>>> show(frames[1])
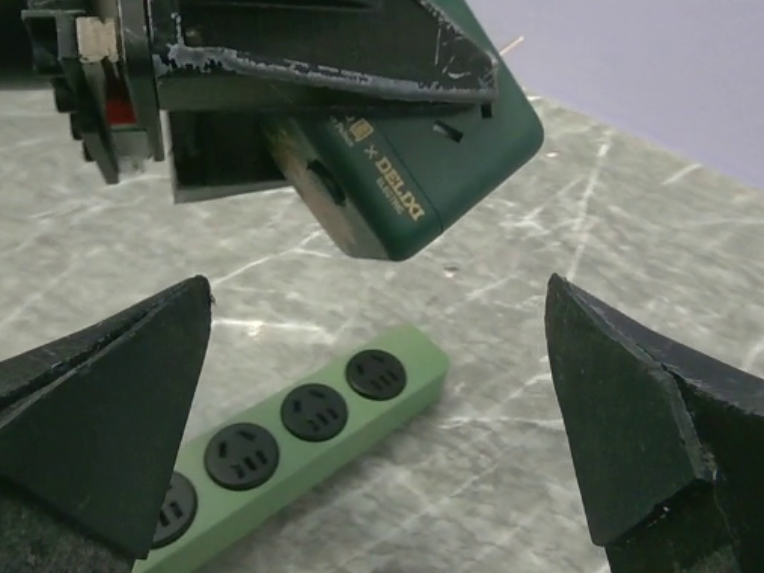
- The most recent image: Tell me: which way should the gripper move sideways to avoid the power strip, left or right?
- right
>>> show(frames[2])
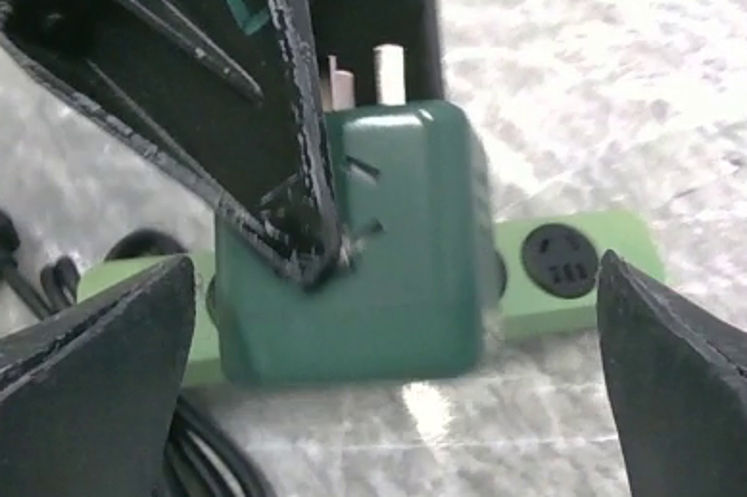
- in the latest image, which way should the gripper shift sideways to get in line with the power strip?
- right
